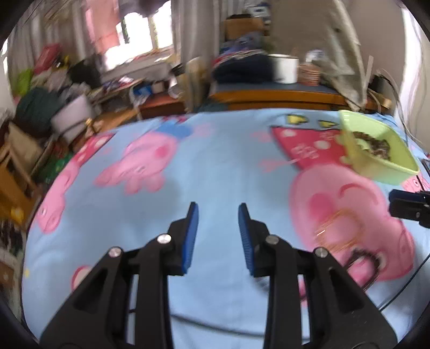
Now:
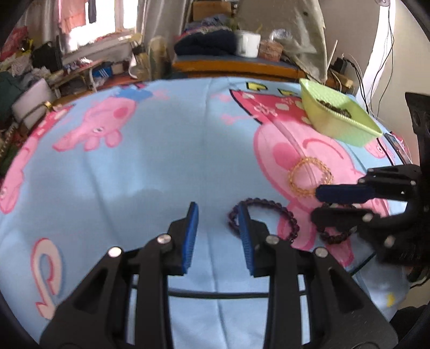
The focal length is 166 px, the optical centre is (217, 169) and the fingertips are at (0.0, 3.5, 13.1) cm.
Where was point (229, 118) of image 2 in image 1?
[269, 164]
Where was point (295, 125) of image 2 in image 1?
[334, 169]
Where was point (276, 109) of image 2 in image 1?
[315, 148]
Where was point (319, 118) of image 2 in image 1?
[358, 160]
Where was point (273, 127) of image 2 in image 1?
[312, 174]
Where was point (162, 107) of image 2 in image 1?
[203, 147]
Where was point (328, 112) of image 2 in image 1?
[367, 156]
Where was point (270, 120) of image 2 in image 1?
[309, 165]
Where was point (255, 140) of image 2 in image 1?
[293, 191]
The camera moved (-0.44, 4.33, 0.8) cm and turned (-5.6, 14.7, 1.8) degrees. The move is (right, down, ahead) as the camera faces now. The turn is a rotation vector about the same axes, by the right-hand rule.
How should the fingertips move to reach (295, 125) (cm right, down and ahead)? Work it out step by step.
Same point in image 1: (334, 169)
Lens distortion: too large to triangulate
Estimated depth ≈ 24.4 cm
Right of the camera ≈ 12.8 cm
Down from the camera ≈ -7.2 cm
Offset = (right, down, depth) − fingertips = (12.8, -7.2, 24.4) − (0.0, 3.5, 13.1) = (12.8, -10.7, 11.3) cm
Between the fingers? no
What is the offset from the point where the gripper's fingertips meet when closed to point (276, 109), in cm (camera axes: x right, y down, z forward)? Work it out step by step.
Same point in image 1: (315, 148)
Lens distortion: too large to triangulate
Estimated depth ≈ 27.6 cm
Right of the camera ≈ 10.7 cm
Down from the camera ≈ -11.1 cm
Offset = (right, down, depth) − fingertips = (10.7, -11.1, 27.6) − (0.0, 3.5, 13.1) = (10.7, -14.6, 14.5) cm
Between the fingers? no
